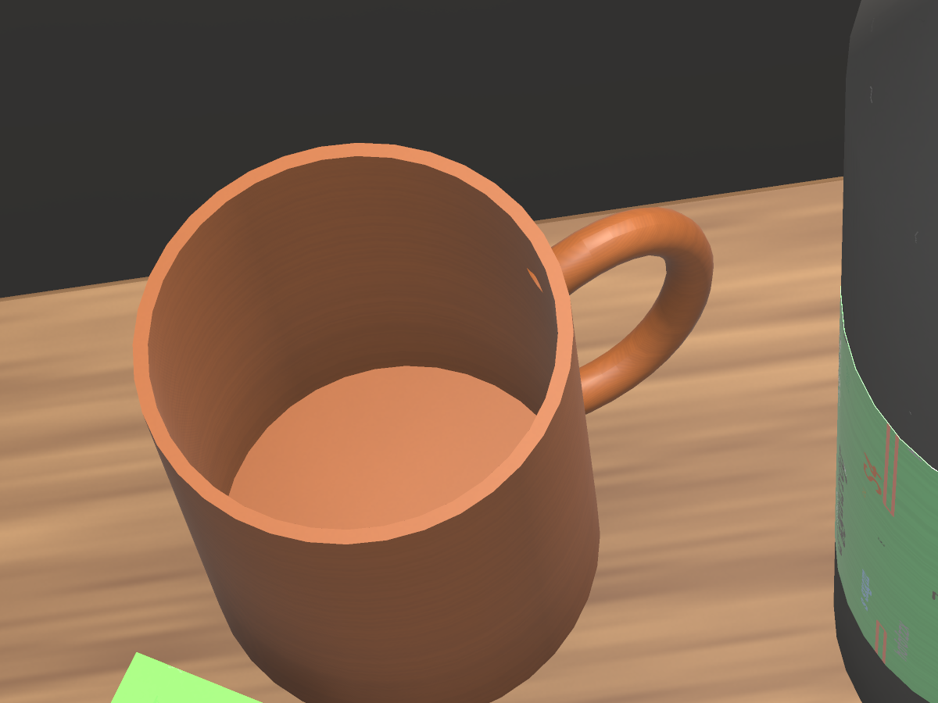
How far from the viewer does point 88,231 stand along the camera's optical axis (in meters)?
1.265

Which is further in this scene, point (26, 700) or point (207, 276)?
point (26, 700)

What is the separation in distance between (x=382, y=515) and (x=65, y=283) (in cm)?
51.5

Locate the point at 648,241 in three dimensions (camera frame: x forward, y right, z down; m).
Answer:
(0.733, 0.036, -0.022)

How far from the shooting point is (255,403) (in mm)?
799

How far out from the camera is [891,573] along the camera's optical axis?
2.276 ft

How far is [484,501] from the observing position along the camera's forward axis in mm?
694

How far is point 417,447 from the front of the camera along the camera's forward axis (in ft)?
2.651

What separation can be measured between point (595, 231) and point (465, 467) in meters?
0.094

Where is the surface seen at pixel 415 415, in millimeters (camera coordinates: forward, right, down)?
(812, -12, 14)

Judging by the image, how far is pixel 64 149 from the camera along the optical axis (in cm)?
121.1

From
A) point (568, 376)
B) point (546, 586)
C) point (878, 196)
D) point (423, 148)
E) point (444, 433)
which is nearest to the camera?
point (878, 196)

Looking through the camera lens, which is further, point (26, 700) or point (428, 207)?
point (26, 700)

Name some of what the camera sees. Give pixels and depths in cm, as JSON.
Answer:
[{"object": "mug", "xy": [389, 408], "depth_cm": 81.3}]

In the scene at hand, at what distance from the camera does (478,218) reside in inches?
28.89

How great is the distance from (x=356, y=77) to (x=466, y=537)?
50.5 cm

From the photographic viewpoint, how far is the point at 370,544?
69.3 centimetres
